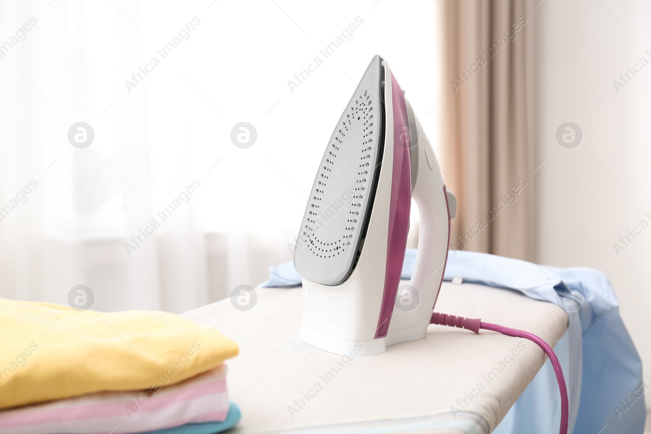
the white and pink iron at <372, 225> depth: 59.2 centimetres
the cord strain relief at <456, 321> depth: 66.9 centimetres
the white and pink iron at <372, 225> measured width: 13.6 centimetres
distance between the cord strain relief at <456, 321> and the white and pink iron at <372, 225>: 15.6 centimetres
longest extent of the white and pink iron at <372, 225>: 27.6 centimetres
